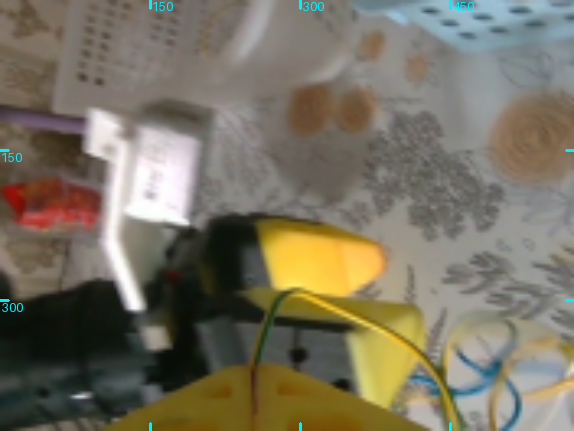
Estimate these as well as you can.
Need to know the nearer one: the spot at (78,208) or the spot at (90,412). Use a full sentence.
Of the spot at (78,208) and the spot at (90,412), the camera is closer to the spot at (90,412).
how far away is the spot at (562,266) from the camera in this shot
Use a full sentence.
Along the camera's viewing axis, the spot at (562,266) is 0.210m out.
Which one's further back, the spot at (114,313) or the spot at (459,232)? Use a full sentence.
Between the spot at (459,232) and the spot at (114,313), the one that lies farther from the camera is the spot at (459,232).
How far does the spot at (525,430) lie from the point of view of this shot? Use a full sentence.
Looking through the camera, the spot at (525,430) is about 0.209m away.
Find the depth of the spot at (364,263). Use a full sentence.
The distance from the camera to the spot at (364,263) is 0.240m.
